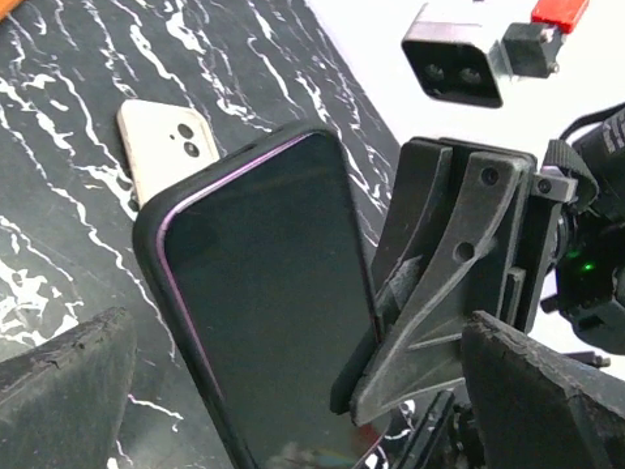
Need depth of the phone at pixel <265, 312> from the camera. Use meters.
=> approx. 0.173 m
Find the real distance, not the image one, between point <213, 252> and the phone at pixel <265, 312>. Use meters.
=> approx. 0.031 m
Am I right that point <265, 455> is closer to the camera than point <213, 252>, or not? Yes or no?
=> no
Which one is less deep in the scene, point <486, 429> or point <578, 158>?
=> point <486, 429>
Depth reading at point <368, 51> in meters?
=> approx. 0.727 m
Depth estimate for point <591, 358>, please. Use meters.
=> approx. 0.476 m
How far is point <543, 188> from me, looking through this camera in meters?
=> approx. 0.238 m
